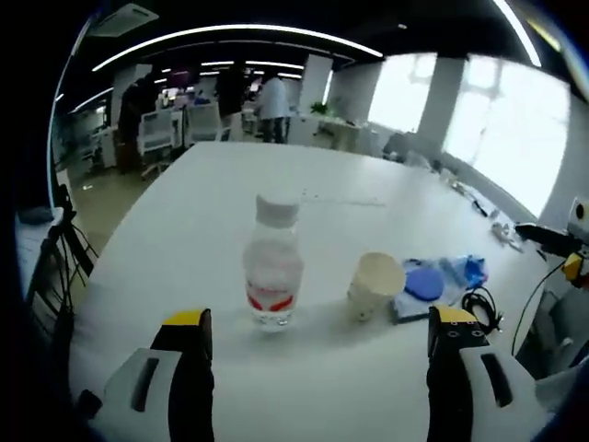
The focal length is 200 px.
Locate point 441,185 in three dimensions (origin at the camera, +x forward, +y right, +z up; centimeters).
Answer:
(102.2, 80.3, 26.1)

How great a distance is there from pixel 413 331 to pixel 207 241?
378 mm

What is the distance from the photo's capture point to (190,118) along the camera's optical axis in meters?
1.88

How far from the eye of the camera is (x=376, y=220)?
1.601 feet

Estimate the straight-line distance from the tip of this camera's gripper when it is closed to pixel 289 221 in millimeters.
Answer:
57

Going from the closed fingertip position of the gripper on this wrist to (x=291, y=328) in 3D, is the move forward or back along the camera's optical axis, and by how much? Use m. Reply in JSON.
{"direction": "forward", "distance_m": 0.102}

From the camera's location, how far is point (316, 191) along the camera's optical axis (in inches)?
21.62

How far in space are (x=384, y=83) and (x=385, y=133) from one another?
134.4cm

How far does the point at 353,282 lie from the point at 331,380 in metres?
0.13

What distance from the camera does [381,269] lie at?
0.23 m

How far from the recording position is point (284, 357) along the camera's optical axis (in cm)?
19.1

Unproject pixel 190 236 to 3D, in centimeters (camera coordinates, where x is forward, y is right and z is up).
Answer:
(31.6, -23.1, -1.7)

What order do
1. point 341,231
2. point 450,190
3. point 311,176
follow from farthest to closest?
1. point 450,190
2. point 311,176
3. point 341,231

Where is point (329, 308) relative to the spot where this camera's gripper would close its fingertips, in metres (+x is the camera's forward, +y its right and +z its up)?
(0.137, 0.026, -0.065)

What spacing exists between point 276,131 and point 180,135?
1570 millimetres

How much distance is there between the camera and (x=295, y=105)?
4.81m

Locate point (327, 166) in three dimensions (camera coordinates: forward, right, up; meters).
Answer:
(0.765, 0.055, 0.246)

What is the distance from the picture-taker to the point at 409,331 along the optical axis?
9.52 inches

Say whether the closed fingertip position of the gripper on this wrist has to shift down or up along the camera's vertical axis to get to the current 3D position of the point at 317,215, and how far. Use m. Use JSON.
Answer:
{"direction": "up", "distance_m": 0.076}

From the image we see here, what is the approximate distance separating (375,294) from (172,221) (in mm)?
400

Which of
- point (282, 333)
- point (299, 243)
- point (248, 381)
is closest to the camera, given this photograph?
point (248, 381)

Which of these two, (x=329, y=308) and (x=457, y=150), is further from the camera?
(x=457, y=150)

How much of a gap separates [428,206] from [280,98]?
2.37 metres

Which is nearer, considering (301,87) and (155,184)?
(155,184)

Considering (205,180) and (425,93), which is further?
(425,93)

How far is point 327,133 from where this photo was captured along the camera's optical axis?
14.459ft

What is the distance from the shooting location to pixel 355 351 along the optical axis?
0.21m
